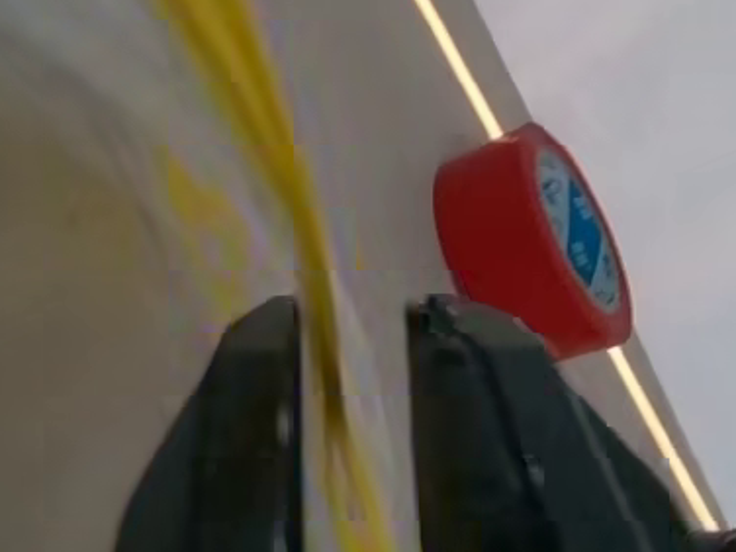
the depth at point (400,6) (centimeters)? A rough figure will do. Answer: 45
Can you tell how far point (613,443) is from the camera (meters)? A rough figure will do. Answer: 0.07
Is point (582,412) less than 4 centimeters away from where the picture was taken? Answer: no
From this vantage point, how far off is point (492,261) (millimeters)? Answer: 373
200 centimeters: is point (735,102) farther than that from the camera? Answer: no
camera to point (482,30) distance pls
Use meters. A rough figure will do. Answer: 0.58
